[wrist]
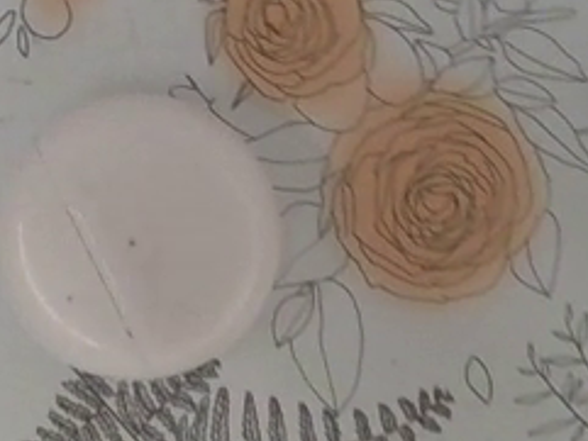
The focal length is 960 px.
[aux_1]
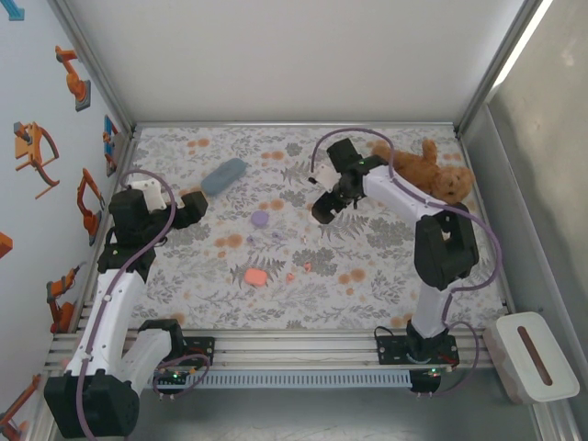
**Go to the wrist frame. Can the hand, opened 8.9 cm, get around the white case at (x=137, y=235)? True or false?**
True.

